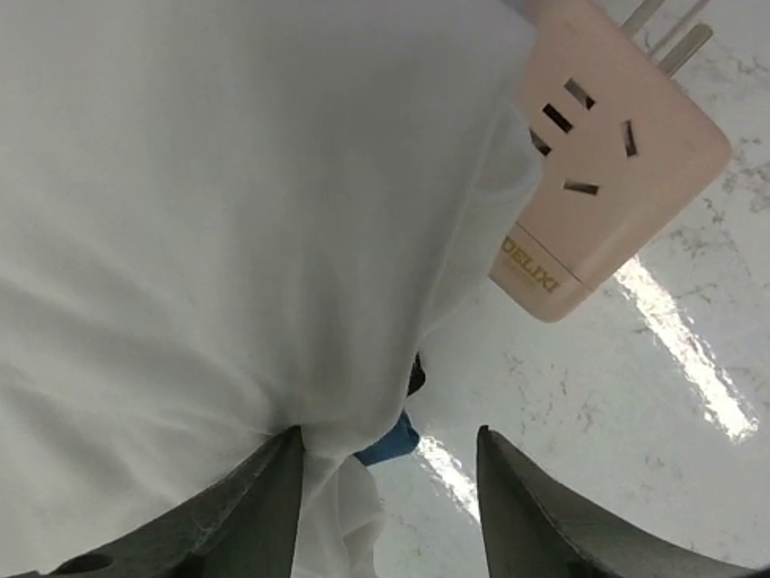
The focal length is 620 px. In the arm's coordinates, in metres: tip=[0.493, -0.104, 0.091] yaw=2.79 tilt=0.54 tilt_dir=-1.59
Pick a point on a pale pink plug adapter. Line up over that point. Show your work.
Pale pink plug adapter: pixel (630, 151)
Where the gripper would land: (431, 342)
Offset right in the image ≈ 0.051 m
Offset up in the image ≈ 0.067 m
Image right, in the arm's axes = (cos(yaw), sin(yaw)) = (cos(2.79), sin(2.79)) = (-0.939, 0.344)
Image up, in the arm's axes = (-sin(yaw), cos(yaw)) = (-0.344, -0.939)
Move = offset right * image right + offset up * image up = 0.051 * (-0.939, 0.344) + 0.067 * (-0.344, -0.939) = (-0.071, -0.045) m
Goal = tip + move = (0.493, -0.104) + (-0.071, -0.045) = (0.422, -0.149) m
Length of the move = sqrt((-0.071)^2 + (-0.045)^2) = 0.084 m
Lined up before moving (within 0.02 m)? 0.084 >= 0.02, so no
